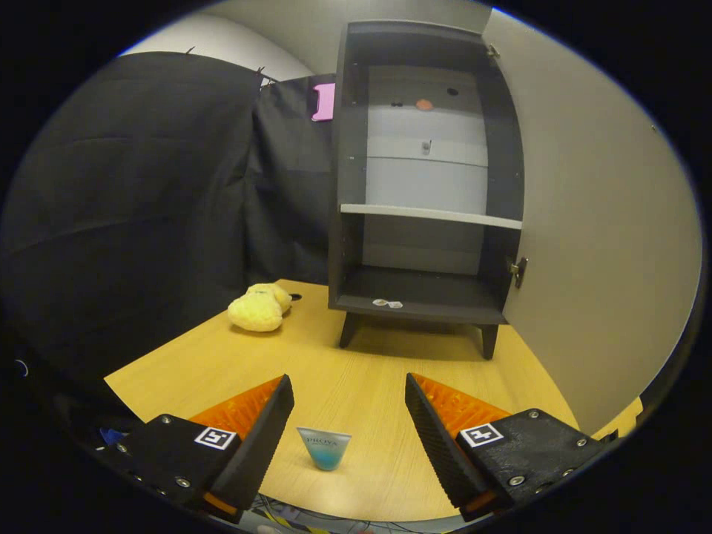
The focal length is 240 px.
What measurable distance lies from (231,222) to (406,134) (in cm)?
74.5

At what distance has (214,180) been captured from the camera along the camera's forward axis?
793 millimetres

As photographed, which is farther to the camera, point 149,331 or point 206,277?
point 206,277

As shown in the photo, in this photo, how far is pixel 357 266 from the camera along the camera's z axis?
0.593 m

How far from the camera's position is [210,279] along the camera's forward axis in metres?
0.843

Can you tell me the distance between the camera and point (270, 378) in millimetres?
347

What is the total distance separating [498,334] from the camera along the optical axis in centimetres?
47.2

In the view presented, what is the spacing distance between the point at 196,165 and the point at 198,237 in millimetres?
327

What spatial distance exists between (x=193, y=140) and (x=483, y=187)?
102.4 centimetres

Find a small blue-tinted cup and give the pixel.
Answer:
(324,448)

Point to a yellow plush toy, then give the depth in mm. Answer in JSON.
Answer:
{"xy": [259, 307], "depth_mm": 458}

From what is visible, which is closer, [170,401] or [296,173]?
[170,401]

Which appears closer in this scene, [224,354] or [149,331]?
[224,354]

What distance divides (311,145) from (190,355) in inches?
35.80

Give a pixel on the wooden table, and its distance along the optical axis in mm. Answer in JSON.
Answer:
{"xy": [346, 371], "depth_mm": 378}

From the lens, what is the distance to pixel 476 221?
0.359 meters

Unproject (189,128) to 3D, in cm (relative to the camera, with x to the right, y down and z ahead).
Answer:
(-63.3, -62.2, 61.2)

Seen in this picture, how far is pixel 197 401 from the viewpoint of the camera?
26.5cm

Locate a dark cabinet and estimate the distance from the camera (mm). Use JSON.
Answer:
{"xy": [424, 185], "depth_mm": 624}

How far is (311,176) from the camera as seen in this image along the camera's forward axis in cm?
86.3

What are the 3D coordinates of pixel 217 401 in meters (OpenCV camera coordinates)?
(-0.216, 0.238, 0.276)
